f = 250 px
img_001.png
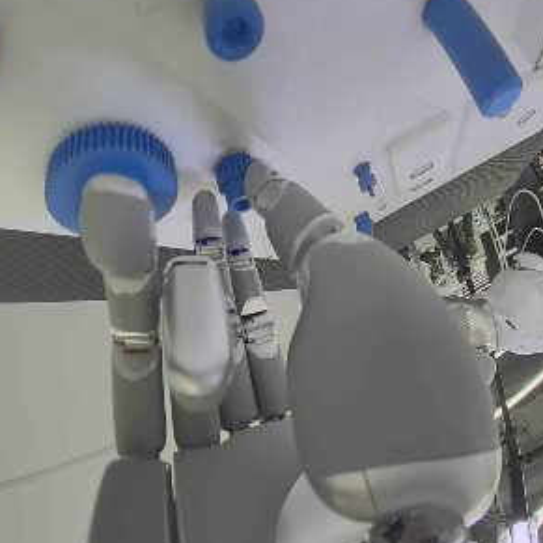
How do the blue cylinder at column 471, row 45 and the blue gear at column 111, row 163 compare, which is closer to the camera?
The blue cylinder.
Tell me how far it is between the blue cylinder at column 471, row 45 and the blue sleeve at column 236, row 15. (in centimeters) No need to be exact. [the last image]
Roughly 7 cm.
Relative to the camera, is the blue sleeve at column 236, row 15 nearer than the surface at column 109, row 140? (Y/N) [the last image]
Y.
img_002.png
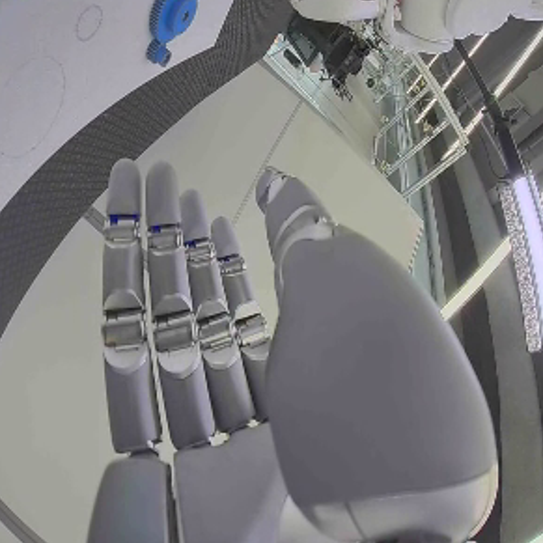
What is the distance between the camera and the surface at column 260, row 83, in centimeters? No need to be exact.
Roughly 109 cm.
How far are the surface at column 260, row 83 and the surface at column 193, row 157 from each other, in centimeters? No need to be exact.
Roughly 43 cm.
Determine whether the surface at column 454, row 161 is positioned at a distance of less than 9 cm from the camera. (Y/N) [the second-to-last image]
N.
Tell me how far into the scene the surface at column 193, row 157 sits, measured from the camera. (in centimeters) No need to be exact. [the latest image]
Roughly 105 cm.
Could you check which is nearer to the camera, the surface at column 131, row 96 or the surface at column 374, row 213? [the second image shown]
The surface at column 131, row 96.
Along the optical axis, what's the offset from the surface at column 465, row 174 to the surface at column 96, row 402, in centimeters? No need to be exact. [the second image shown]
Roughly -156 cm.
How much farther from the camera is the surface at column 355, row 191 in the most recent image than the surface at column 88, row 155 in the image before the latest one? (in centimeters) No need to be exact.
123 cm.
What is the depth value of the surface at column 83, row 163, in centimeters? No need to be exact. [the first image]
Roughly 8 cm.
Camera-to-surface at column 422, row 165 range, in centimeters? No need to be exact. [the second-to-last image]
Roughly 19 cm.
